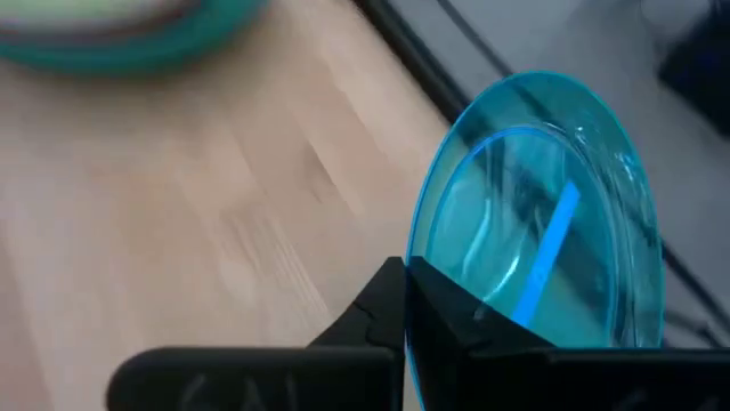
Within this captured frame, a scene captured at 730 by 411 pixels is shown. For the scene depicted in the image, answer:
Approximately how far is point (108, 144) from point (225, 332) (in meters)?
0.151

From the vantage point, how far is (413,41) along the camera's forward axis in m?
0.320

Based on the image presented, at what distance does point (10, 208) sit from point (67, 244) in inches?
1.66

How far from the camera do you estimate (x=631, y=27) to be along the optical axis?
198.4 cm

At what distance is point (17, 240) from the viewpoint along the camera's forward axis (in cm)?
21.0

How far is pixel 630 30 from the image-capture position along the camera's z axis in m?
1.976

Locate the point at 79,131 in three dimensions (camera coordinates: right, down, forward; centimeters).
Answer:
(-19.3, -5.1, 24.5)

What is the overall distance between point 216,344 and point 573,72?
6.543 feet

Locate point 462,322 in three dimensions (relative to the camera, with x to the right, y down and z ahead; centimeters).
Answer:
(1.7, 2.0, 6.6)

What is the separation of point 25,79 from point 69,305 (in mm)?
170

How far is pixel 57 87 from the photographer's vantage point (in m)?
0.257

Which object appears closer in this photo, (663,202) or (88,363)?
(88,363)

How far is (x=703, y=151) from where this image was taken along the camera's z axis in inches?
64.84

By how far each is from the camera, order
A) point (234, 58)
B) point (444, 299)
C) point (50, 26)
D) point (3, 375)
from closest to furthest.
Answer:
point (444, 299) < point (3, 375) < point (50, 26) < point (234, 58)

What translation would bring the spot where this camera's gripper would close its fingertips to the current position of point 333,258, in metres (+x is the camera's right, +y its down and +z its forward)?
(-0.032, 0.014, 0.131)

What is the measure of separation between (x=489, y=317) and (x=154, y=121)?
27.0cm

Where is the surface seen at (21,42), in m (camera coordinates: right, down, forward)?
(-0.204, -0.098, 0.216)

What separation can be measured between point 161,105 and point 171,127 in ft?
0.069

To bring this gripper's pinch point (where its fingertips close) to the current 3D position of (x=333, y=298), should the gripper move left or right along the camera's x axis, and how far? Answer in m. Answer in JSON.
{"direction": "left", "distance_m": 0.031}

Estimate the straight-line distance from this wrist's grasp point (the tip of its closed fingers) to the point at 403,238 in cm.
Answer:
14.7

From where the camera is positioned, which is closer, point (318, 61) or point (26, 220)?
point (26, 220)

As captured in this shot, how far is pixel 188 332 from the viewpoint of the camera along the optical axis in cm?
20.6

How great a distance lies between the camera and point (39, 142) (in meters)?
0.237

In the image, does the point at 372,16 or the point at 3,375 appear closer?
the point at 3,375

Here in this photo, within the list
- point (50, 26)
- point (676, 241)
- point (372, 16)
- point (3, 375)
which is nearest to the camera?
point (3, 375)

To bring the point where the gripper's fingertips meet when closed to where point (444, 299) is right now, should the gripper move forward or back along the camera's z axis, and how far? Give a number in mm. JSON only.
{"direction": "back", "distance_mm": 33}

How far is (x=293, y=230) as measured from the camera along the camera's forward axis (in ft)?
0.798
